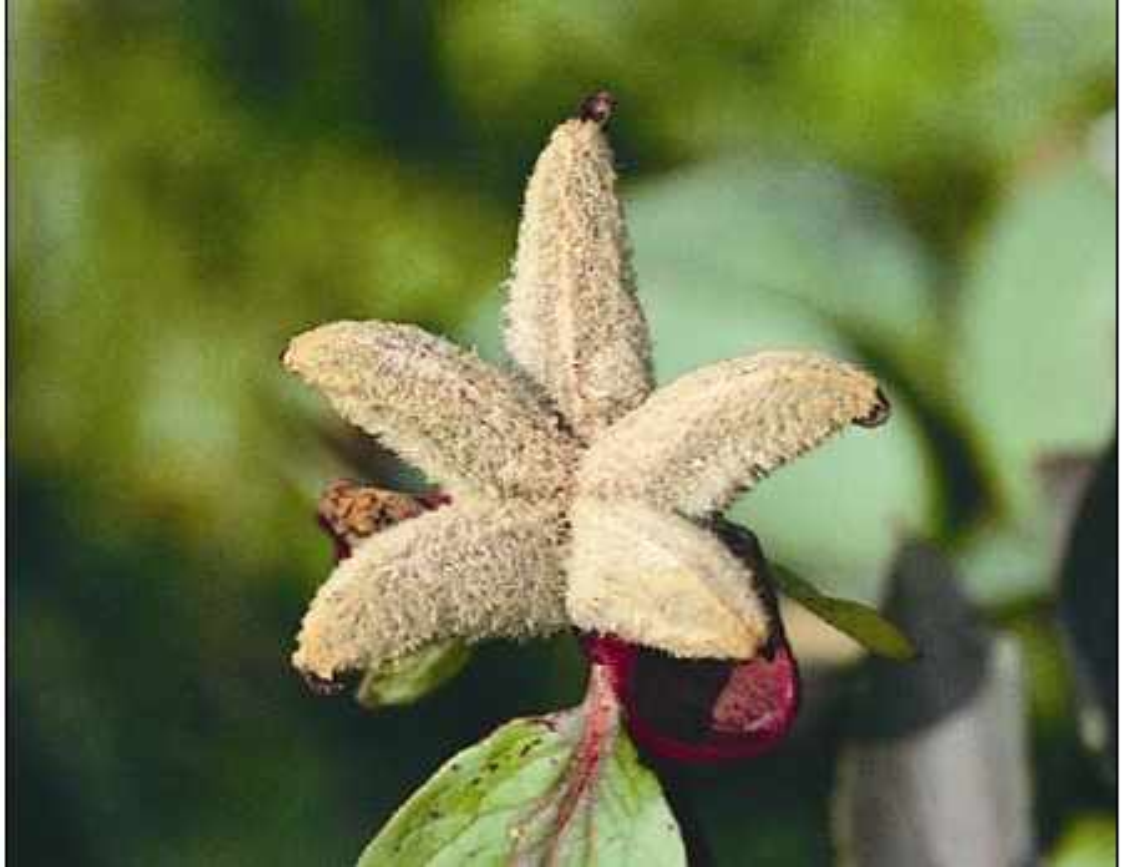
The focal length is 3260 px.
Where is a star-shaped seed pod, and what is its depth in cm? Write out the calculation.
Location: (564, 454)
Edge pixels: (295, 653), (818, 355)
Span in pixels = √((818 − 295)² + (653 − 355)²) = 602 px
Real span ≈ 5.7 cm
Distance = focal length × real span ÷ span in pixels = 3260 × 5.7 ÷ 602 = 30.9 cm
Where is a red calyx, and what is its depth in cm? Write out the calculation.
Location: (701, 701)
Edge pixels: (589, 658), (795, 716)
Span in pixels = √((795 − 589)² + (716 − 658)²) = 214 px
Real span ≈ 2.1 cm
Distance = focal length × real span ÷ span in pixels = 3260 × 2.1 ÷ 214 = 32.0 cm
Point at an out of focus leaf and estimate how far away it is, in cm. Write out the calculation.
Location: (790, 297)
Edge pixels: (706, 168), (885, 571)
Span in pixels = √((885 − 706)² + (571 − 168)²) = 441 px
Real span ≈ 6.0 cm
Distance = focal length × real span ÷ span in pixels = 3260 × 6.0 ÷ 441 = 44.4 cm
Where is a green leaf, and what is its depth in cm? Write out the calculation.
Location: (848, 616)
Edge pixels: (770, 571), (915, 656)
Span in pixels = √((915 − 770)² + (656 − 571)²) = 168 px
Real span ≈ 1.7 cm
Distance = focal length × real span ÷ span in pixels = 3260 × 1.7 ÷ 168 = 33.0 cm
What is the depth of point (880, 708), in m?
0.392
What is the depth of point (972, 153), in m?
0.477
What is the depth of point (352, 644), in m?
0.300
